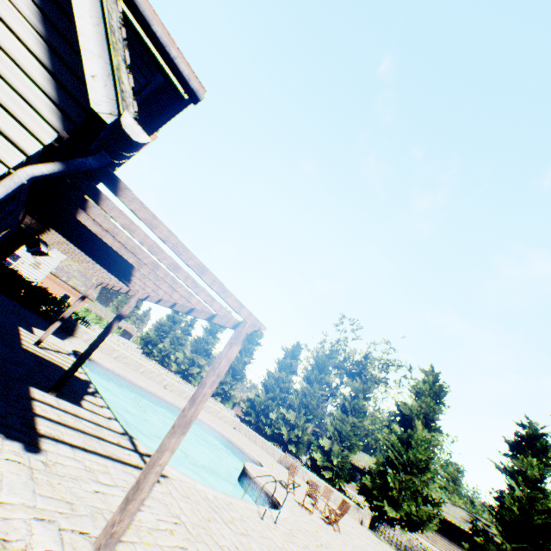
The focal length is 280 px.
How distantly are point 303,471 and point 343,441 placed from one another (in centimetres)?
483

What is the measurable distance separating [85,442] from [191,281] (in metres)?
3.91

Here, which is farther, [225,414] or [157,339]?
[157,339]

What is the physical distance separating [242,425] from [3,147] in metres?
31.3

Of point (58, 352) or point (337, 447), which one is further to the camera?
point (337, 447)

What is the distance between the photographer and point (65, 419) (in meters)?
5.65

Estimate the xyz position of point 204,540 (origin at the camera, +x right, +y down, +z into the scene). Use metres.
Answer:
(-1.18, 4.41, 4.59)

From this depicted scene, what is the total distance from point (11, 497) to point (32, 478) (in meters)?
0.52

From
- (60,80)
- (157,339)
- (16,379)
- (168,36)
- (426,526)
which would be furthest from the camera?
(157,339)

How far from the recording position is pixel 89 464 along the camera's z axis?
461cm

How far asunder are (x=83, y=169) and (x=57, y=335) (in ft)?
54.4

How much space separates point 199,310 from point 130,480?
3229mm

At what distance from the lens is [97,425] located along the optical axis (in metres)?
6.43

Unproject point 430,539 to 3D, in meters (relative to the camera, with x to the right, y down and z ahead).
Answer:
(18.60, 31.58, 32.97)

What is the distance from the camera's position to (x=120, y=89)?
233cm

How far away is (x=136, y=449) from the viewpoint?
6.50 meters

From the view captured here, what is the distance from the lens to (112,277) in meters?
8.63

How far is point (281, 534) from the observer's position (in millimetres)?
7211

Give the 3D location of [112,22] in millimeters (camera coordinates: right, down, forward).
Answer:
(-1341, -2076, 2264)

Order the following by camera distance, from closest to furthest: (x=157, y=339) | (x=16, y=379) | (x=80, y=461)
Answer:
(x=80, y=461), (x=16, y=379), (x=157, y=339)

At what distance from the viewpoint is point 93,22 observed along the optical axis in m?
2.25

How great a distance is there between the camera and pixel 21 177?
2324 mm

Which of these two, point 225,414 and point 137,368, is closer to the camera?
point 137,368
